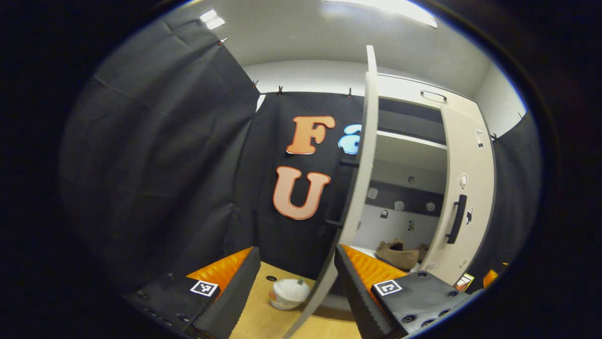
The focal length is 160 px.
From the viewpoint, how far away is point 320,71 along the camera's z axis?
1.548 metres

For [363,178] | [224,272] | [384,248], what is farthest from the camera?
[384,248]

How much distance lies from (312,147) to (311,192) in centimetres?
30.8

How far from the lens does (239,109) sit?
0.904 m

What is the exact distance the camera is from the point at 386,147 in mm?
548

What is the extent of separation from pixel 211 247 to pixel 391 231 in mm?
1001

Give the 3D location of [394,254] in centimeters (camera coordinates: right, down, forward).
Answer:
(28.1, 28.2, 35.5)

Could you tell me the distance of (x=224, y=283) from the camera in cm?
7.1

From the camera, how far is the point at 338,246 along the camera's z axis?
14.1 centimetres

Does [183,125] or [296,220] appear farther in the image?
[296,220]

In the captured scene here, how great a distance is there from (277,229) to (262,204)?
0.212 meters

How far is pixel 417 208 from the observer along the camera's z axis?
0.584m

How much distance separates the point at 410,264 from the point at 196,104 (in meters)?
1.030

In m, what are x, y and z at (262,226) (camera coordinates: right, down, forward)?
(-0.256, 0.430, 0.986)

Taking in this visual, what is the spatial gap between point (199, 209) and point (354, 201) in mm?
834

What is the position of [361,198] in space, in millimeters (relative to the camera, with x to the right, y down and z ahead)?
(72, 39, 179)

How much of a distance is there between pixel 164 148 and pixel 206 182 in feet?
1.125

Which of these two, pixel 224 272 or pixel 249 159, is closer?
pixel 224 272

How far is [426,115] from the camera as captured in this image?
0.466m

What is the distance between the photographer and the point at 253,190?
1.001 metres

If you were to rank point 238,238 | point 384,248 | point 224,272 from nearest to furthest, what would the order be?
point 224,272
point 384,248
point 238,238

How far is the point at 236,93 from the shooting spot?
0.830 m

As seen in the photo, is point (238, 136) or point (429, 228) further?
point (238, 136)
